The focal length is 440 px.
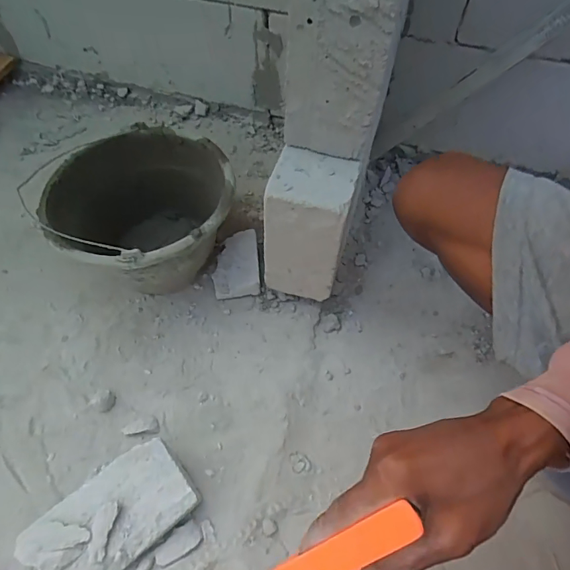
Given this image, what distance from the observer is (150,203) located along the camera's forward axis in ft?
2.362

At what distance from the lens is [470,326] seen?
67.1 cm

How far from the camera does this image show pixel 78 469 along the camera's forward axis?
541mm

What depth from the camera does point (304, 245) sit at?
1.804 ft

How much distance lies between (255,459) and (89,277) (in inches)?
14.88

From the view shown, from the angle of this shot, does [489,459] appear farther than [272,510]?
No

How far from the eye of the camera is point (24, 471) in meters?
0.542

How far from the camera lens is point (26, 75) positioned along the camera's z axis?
92.8 centimetres

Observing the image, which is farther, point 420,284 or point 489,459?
point 420,284

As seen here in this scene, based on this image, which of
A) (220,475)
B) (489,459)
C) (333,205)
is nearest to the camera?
(489,459)

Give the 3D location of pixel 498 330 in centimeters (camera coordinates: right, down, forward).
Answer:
(20.8, 4.4, 43.1)

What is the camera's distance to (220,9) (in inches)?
29.33

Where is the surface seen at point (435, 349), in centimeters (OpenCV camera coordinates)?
(22.0, 9.4, 64.9)

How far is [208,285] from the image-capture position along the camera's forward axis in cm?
69.0

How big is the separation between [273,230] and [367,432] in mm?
290

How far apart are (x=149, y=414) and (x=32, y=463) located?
14.5 cm

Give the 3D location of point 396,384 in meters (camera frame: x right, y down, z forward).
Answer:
(0.155, 0.138, 0.618)

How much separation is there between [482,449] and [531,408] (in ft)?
0.149

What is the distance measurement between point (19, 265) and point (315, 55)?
0.568 meters

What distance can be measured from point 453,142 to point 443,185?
37.6 centimetres

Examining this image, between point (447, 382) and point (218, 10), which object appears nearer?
point (447, 382)

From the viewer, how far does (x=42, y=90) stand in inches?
36.42

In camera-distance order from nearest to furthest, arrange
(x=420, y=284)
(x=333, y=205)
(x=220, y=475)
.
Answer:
(x=333, y=205)
(x=220, y=475)
(x=420, y=284)
